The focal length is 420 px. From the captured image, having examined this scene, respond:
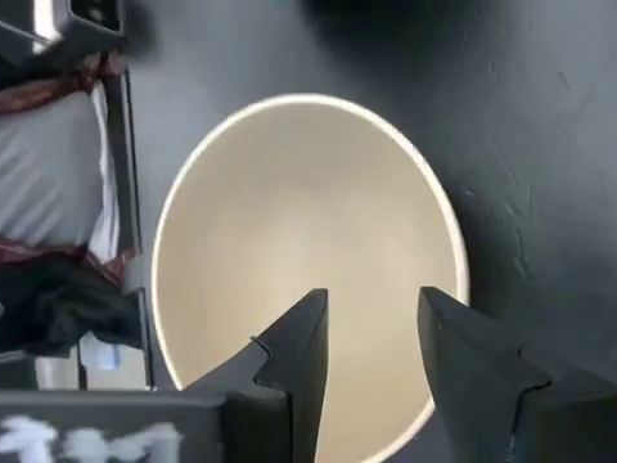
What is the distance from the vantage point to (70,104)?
69.9cm

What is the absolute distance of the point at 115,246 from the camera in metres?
0.676

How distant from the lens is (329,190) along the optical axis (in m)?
0.211

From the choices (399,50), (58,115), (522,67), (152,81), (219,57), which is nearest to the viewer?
(522,67)

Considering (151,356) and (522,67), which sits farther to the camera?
(151,356)

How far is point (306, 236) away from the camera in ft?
0.744

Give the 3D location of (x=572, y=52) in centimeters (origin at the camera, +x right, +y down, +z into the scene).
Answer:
(11.7, -8.0, 17.6)

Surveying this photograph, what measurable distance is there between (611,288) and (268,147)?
160 mm

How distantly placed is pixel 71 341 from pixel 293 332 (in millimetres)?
824

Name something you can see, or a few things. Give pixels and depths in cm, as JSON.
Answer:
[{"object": "taupe bowl", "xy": [304, 245], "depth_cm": 22.8}]

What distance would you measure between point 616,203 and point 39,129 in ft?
2.499

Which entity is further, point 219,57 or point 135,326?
point 135,326

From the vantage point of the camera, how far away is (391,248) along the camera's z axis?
0.200 meters

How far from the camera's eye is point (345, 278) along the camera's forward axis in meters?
0.216

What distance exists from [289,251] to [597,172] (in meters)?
0.151

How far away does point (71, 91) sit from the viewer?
724 mm

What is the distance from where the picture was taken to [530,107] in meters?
0.185

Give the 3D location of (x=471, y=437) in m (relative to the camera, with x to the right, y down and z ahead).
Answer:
(0.030, 0.038, 0.073)
